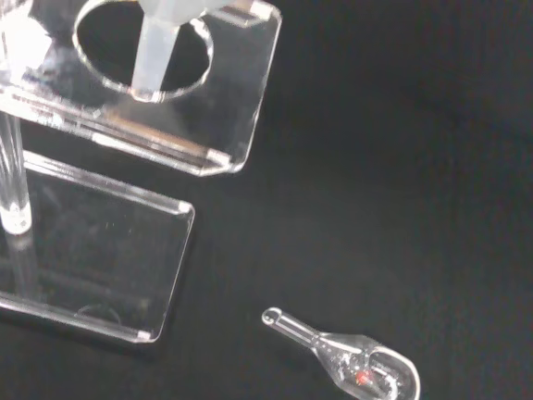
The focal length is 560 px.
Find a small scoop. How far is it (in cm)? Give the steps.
Position in the image: (353, 362)
Edge pixels: (264, 310), (418, 399)
Span in the image = √((418 − 264)² + (399 − 310)²) = 178 px
True span ≈ 10.9 cm
Depth = focal length × true span / span in the image = 560 × 10.9 / 178 = 34.3 cm
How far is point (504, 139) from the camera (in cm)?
49.6
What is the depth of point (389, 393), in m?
0.355
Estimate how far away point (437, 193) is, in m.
0.449
